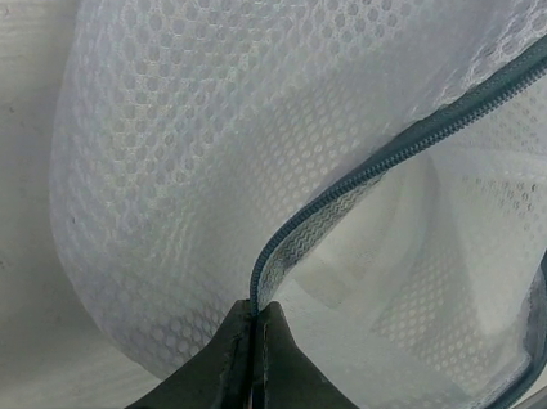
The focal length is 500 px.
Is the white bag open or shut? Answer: Open
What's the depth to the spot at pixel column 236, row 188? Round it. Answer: 7in
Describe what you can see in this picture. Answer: A white mesh bag with dark blue-green edging lies on a pale surface. Dark gripper fingers at the bottom of the view are closed on or right beside the edging. Parts of the bag are see-through, and the material curves and bunches loosely.
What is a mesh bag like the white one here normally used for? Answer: It is normally used to hold and protect clothes in the washing machine.
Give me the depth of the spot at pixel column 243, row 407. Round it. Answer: 3in
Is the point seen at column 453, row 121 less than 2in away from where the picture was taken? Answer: nope
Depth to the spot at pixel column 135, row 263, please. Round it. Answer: 6in
